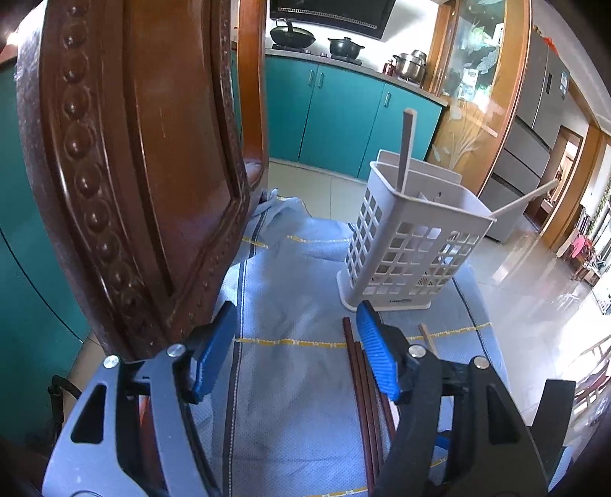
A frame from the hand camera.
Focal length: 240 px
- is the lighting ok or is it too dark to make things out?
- Lighting is fine, the scene is bright with some glare on the floor at the right.
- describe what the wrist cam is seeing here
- It's a table with a blue cloth in a home kitchen, with a white slotted utensil basket and some dark sticks lying on it. A carved wooden chair back fills much of the left side, and the black gripper with blue pads is at the bottom. Behind are teal cabinets, a counter with pots and pans, and a shiny tiled floor.
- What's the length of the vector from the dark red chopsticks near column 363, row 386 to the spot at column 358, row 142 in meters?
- approx. 1.506 metres
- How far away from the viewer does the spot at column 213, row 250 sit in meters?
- approx. 0.176 metres
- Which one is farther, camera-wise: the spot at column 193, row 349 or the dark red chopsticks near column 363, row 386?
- the dark red chopsticks near column 363, row 386
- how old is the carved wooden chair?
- Can't tell its age from a photo.
